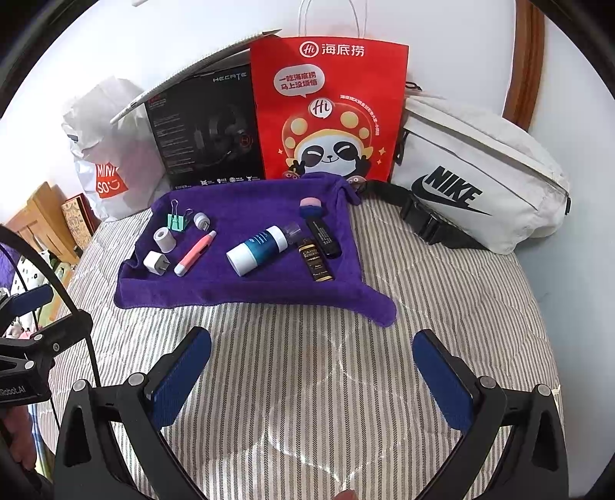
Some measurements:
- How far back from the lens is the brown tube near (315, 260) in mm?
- 303 mm.
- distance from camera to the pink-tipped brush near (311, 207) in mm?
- Somewhere near 356 mm.
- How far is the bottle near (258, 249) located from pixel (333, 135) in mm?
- Around 216 mm, point to point.
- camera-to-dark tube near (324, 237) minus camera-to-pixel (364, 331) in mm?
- It's 70 mm deeper.
